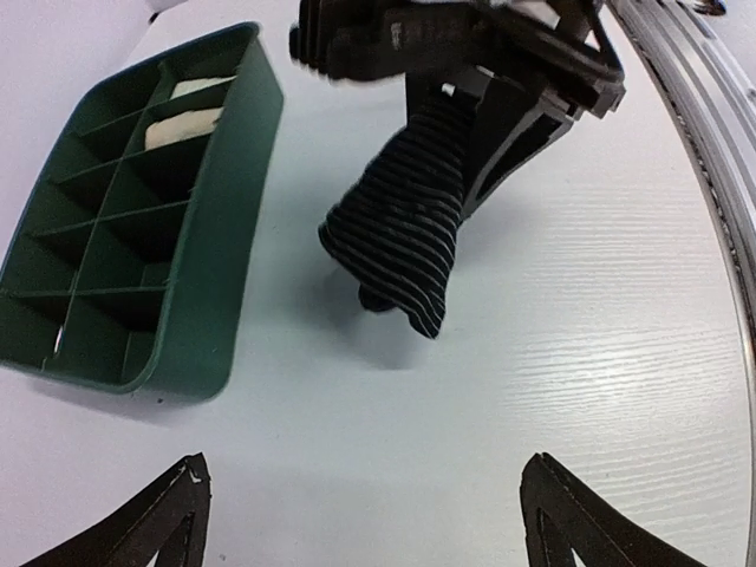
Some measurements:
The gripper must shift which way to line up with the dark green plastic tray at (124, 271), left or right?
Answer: Left, as far as I can tell.
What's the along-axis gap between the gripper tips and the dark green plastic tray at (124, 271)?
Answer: 19.7 cm in the pointing direction.
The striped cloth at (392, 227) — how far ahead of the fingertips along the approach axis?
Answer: 10.2 cm from the fingertips.
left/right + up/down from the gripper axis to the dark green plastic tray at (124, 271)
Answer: The gripper should go 19.5 cm to the left and 3.0 cm down.
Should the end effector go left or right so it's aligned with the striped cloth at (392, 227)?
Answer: Hmm, right.
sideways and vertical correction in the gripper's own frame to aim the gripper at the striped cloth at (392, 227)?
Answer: To line the gripper up with the striped cloth at (392, 227) in its own frame, it should move 1.1 cm to the right and 3.4 cm up.
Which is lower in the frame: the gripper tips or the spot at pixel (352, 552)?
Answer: The spot at pixel (352, 552) is lower in the frame.
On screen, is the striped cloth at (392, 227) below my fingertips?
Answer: No.
